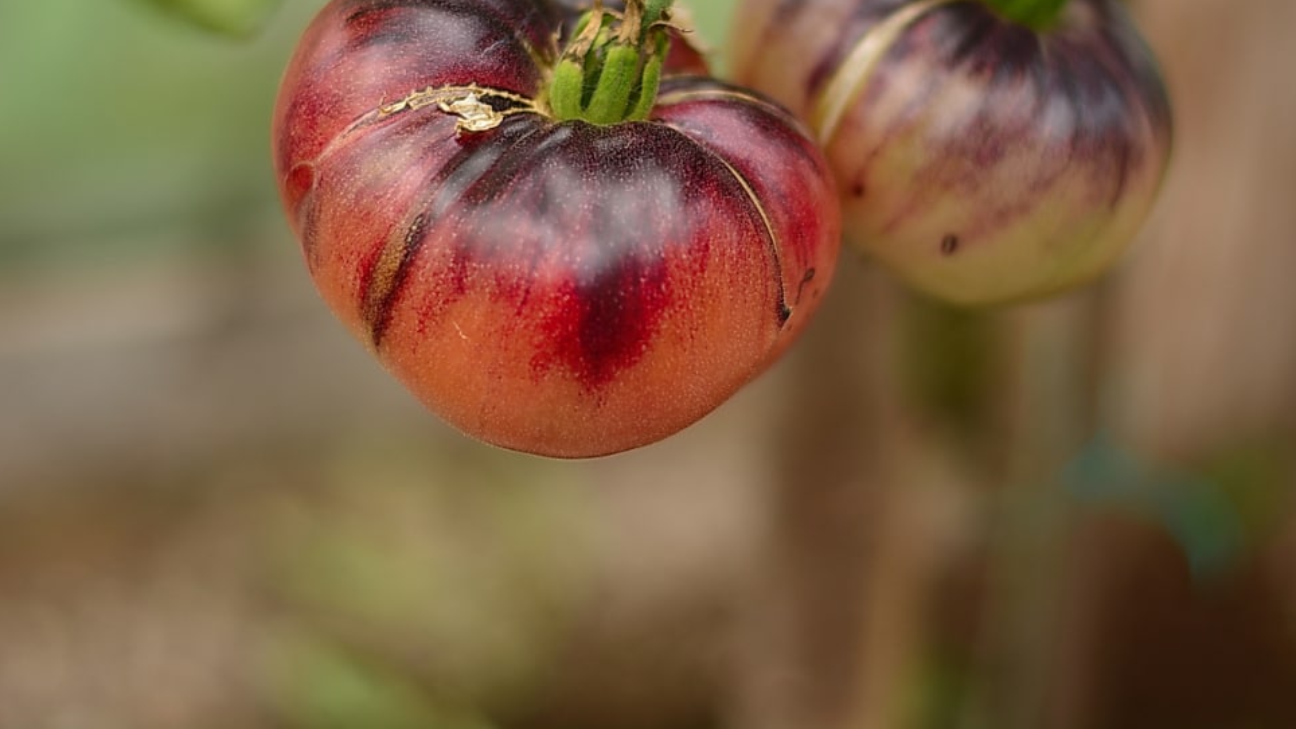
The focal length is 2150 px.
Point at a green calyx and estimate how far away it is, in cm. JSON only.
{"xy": [611, 63], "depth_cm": 30.7}
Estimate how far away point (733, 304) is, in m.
0.30
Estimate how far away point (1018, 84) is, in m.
0.35
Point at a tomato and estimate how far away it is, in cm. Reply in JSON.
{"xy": [539, 218], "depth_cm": 29.4}
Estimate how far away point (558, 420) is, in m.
0.30
